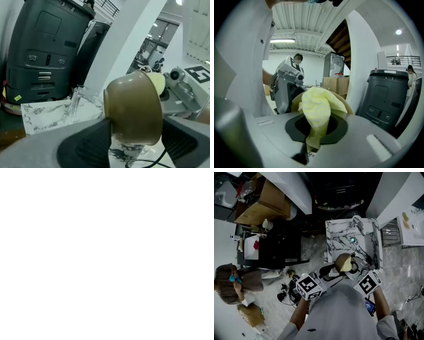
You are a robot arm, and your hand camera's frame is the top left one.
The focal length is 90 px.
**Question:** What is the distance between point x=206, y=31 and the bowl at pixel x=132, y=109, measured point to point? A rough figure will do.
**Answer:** around 342 centimetres

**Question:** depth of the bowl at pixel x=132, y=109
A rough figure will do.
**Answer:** around 8 centimetres

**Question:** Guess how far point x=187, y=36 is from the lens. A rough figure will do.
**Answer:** around 211 centimetres

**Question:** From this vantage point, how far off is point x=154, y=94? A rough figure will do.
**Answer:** around 8 centimetres

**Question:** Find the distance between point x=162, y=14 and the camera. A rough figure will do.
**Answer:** around 394 centimetres

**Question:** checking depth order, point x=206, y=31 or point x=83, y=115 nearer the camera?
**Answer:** point x=83, y=115

